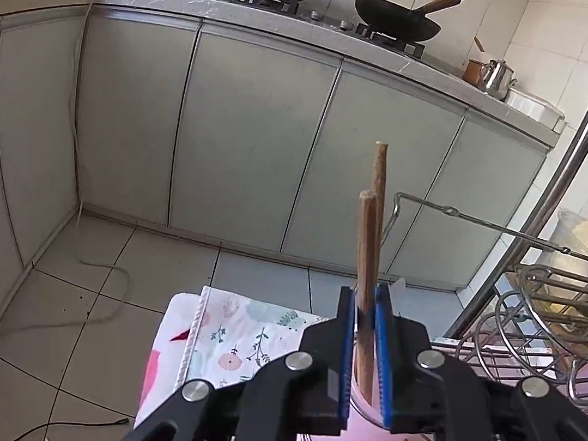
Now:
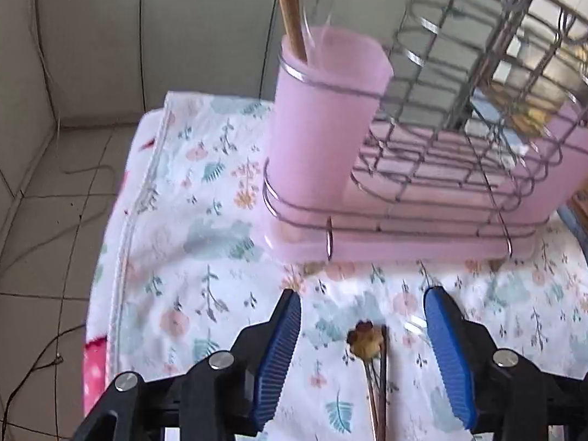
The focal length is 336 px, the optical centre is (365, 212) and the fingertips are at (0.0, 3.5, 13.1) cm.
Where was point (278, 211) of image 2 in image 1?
out of view
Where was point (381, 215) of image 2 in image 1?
out of view
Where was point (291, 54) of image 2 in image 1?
[359, 393]
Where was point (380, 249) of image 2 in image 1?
out of view
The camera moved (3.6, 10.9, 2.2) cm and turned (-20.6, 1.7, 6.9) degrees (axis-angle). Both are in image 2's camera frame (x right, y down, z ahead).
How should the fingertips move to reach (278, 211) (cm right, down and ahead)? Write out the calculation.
In image 1: out of view, so can't triangulate
Depth ≈ 23.7 cm
Right of the camera ≈ -6.3 cm
Down from the camera ≈ -0.1 cm
Offset = (right, down, depth) − fingertips = (-6.3, -0.1, 23.7) − (0.0, 3.5, 13.1) = (-6.3, -3.6, 10.6) cm
If I closed now, would that point be between the fingertips? no
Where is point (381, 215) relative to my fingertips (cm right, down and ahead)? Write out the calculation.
In image 1: out of view, so can't triangulate
Depth ≈ 26.6 cm
Right of the camera = (x − centre x) × depth / focal length = (381 − 365) × 26.6 / 336 = 1.3 cm
Down from the camera = (y − centre y) × depth / focal length = (215 − 212) × 26.6 / 336 = 0.2 cm
Offset = (right, down, depth) − fingertips = (1.3, 0.2, 26.6) − (0.0, 3.5, 13.1) = (1.3, -3.3, 13.5) cm
If I closed now, would that point be between the fingertips? no
